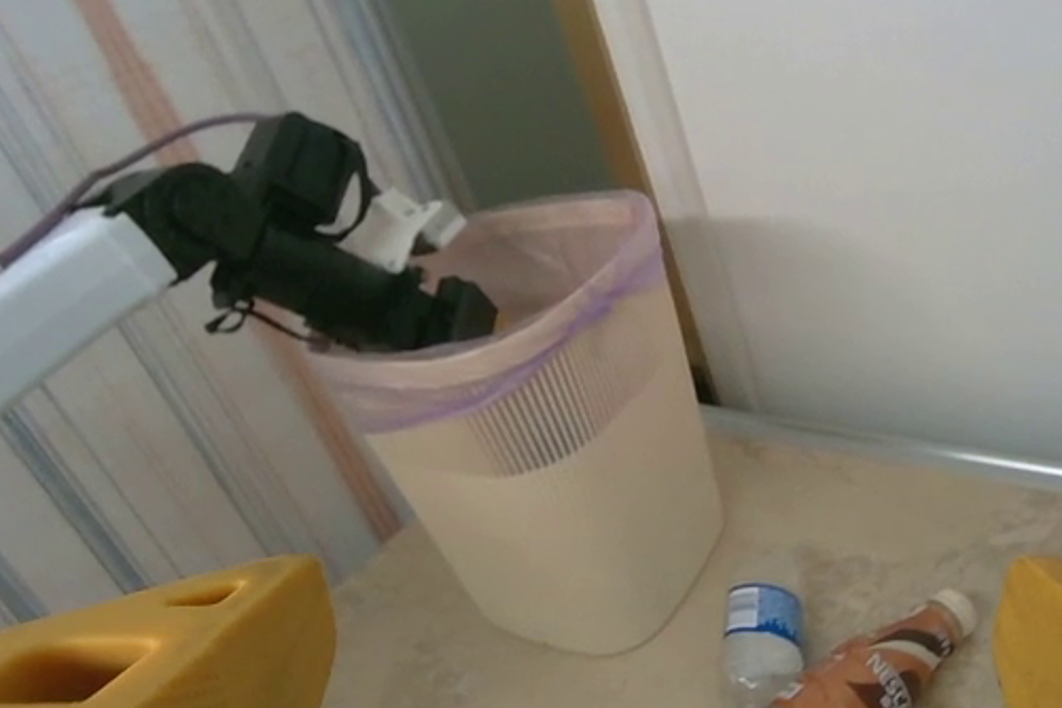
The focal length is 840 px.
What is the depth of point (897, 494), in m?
0.73
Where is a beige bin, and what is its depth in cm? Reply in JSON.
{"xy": [545, 448], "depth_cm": 56.3}
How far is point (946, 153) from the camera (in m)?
0.69
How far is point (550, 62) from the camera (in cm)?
89.6
